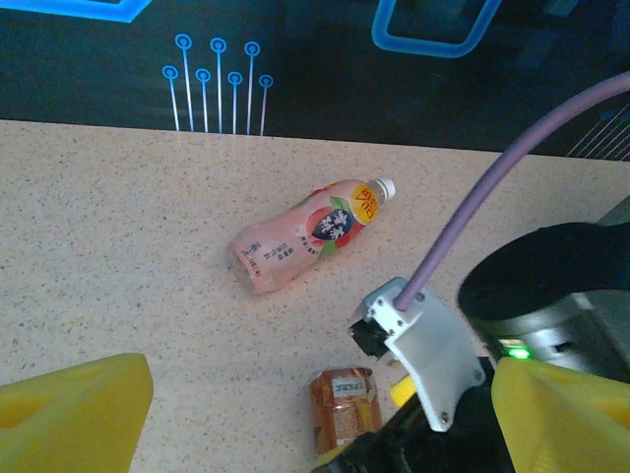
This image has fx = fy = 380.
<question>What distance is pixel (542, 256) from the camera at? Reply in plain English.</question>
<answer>Approximately 5.5in.</answer>
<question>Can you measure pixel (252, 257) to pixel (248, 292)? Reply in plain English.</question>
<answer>Around 2.2in.</answer>
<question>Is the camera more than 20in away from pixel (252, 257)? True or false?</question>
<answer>false</answer>
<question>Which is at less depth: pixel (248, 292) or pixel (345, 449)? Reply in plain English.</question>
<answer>Pixel (345, 449) is nearer the lens.</answer>
